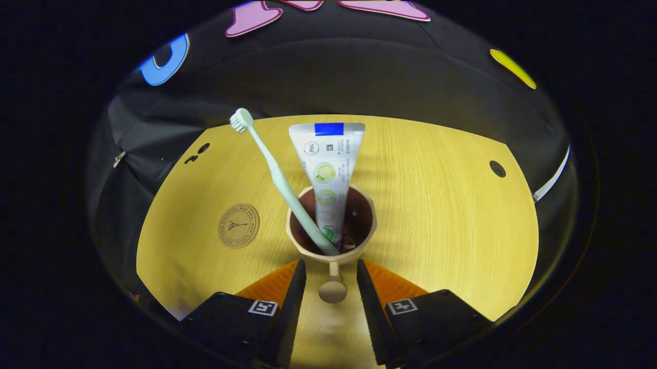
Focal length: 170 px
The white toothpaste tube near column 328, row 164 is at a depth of 11.5 centimetres.
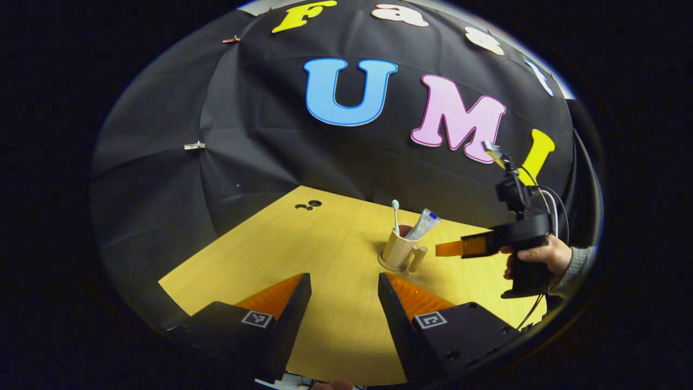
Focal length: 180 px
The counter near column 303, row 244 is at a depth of 43.3 centimetres.
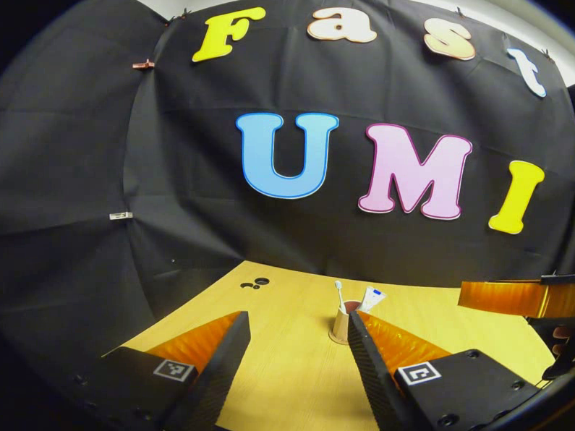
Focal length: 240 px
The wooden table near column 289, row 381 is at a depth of 35.5 centimetres.
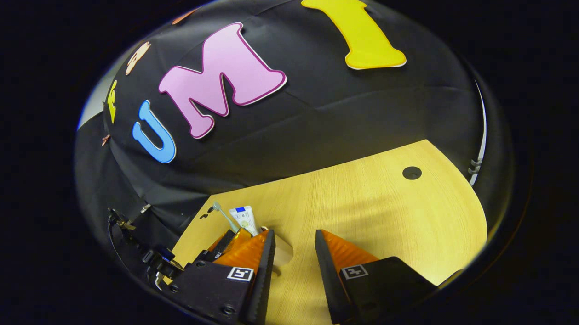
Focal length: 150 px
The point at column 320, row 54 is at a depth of 24.2 centimetres.
